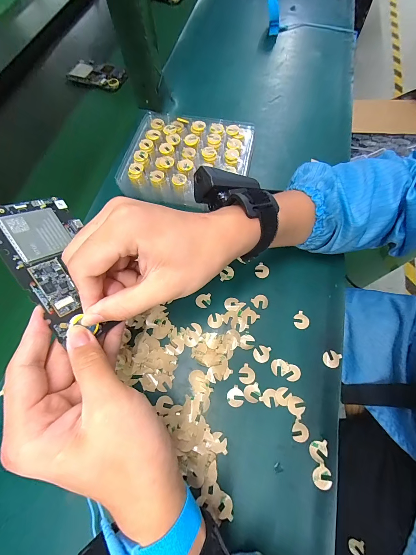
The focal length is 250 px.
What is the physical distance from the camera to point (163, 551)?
6.15 inches

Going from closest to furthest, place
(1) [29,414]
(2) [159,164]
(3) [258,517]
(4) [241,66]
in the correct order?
(1) [29,414]
(3) [258,517]
(2) [159,164]
(4) [241,66]

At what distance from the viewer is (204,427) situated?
0.834ft

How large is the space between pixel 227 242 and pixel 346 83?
0.482m

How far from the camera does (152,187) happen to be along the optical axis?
34.4cm

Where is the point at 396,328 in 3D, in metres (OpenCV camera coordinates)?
(0.311, 0.084, 0.416)

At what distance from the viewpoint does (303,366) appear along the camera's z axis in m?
0.274

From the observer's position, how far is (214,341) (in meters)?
0.284

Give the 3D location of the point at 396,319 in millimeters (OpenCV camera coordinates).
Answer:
(319, 70, 427)

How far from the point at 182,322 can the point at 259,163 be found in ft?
0.891

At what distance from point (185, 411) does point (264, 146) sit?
391mm

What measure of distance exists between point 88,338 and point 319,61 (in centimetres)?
65.2

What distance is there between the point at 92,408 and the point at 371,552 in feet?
1.480

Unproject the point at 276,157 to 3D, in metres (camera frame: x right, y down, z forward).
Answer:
(0.108, -0.189, 0.400)

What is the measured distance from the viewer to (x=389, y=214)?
27.3 cm

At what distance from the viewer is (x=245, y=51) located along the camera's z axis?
20.08 inches

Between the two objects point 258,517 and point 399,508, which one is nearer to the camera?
point 258,517

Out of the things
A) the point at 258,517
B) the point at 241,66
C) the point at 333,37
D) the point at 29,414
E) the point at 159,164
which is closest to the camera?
the point at 29,414

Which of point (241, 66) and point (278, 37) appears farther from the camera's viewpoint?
point (278, 37)

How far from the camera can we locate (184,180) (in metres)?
0.336

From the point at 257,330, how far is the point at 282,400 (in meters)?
0.075

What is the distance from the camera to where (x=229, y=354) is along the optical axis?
0.918 feet
